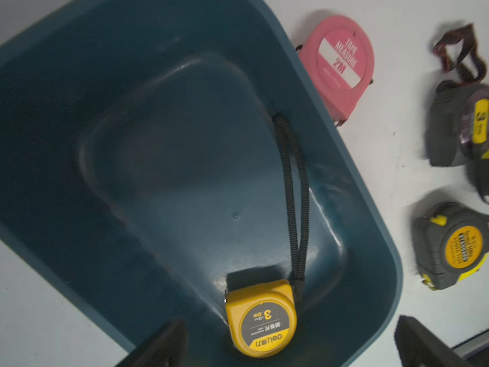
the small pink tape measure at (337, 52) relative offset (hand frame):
5.0 centimetres right, 10.3 centimetres up, 14.4 centimetres forward
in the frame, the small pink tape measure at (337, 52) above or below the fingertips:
above
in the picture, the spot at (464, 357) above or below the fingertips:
below
